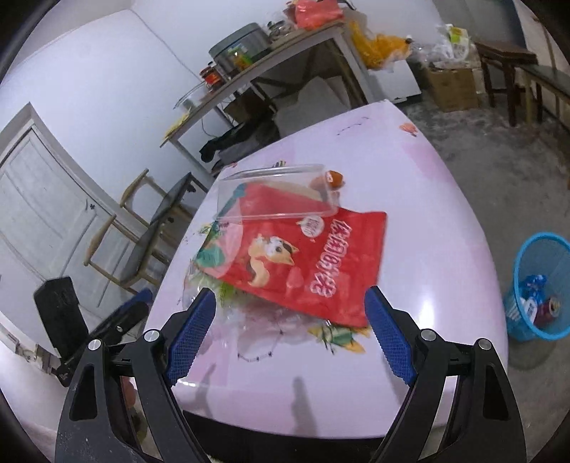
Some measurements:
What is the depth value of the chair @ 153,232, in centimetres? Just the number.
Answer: 117.8
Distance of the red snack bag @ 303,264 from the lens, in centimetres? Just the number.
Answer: 23.0
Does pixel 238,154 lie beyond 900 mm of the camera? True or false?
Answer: True.
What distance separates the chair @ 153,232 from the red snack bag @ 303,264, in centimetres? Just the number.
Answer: 127.6
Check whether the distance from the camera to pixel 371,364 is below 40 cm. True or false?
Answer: True.
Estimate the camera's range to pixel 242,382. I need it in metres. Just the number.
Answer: 0.201
